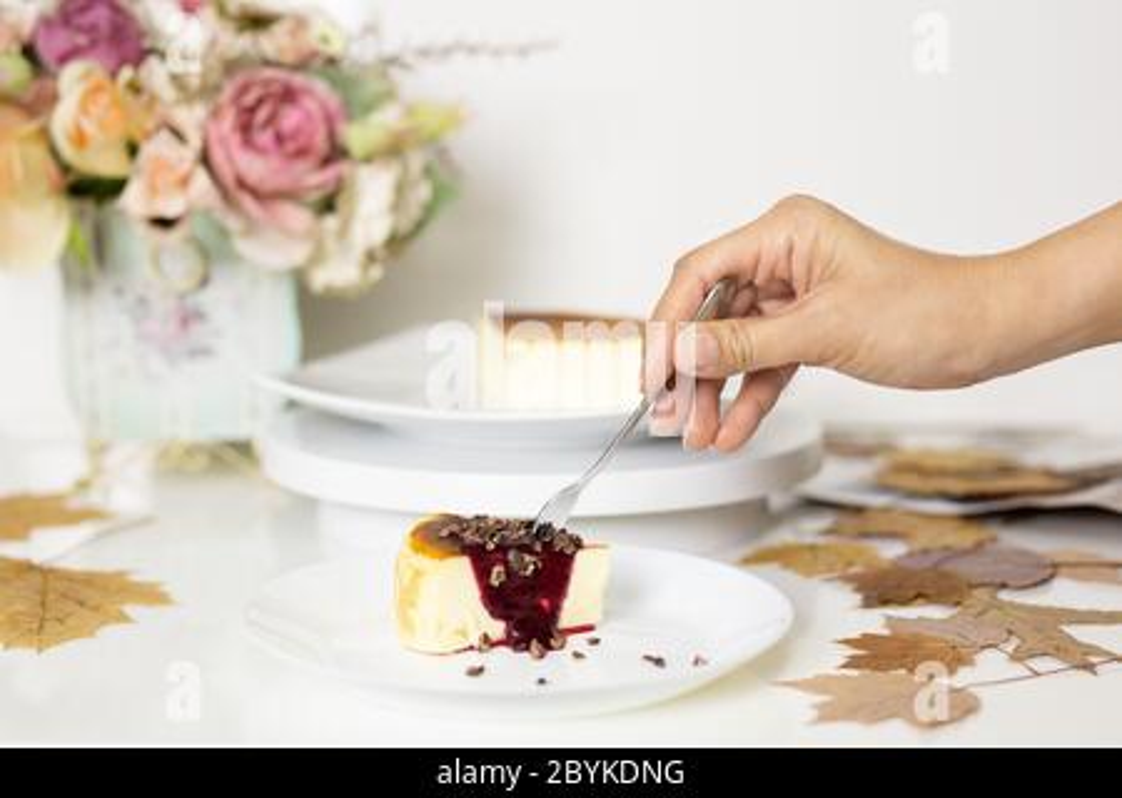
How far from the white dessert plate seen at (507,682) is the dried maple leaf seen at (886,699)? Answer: 139 mm
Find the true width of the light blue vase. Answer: 121 mm
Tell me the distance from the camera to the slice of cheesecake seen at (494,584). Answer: 978 mm
